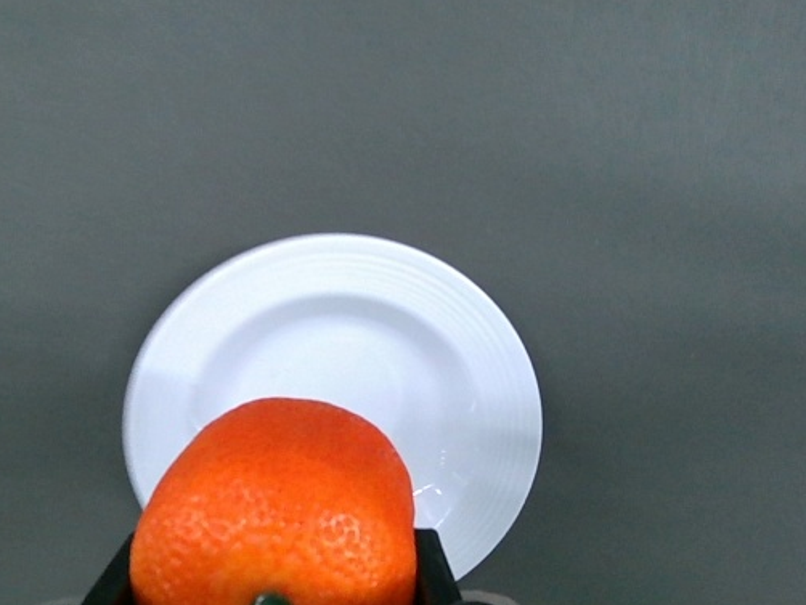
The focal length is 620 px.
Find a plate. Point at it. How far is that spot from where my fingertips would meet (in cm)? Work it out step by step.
Where the fingertips would meet: at (285, 585), depth ≈ 16.4 cm
Plate: at (357, 323), depth ≈ 32.8 cm
Ahead = object depth - fingertip depth = 32.8 - 16.4 = 16.4 cm
Right of the fingertips ≈ 2.8 cm
Down from the fingertips ≈ -7.6 cm
Total distance = √(ahead² + right² + down²) = √(16.4² + 2.8² + (-7.6)²) = 18.3 cm
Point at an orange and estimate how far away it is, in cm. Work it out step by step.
Location: (275, 548)
Opposite edges: (130, 556), (415, 556)
Size in pixels = 415 - 130 = 285 px
Actual size ≈ 5.9 cm
Depth = focal length × actual size / size in pixels = 620 × 5.9 / 285 = 12.8 cm
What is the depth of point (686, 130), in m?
0.32
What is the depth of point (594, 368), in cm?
35.5
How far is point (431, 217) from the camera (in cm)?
33.2
